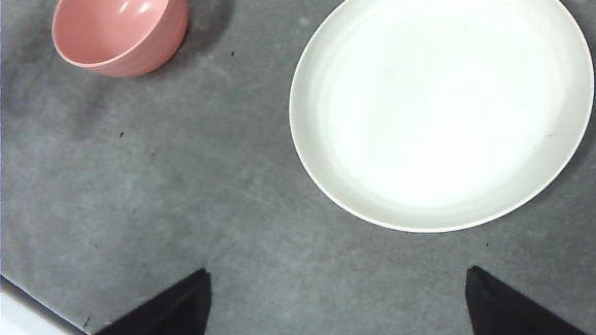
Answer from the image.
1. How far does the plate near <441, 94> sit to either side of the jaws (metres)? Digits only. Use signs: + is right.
+0.075
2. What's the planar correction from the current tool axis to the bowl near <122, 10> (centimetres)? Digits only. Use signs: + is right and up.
[-20.4, +5.4]
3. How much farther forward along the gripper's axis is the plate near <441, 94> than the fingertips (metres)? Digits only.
0.230
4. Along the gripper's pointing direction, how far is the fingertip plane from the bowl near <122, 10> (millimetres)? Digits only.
363
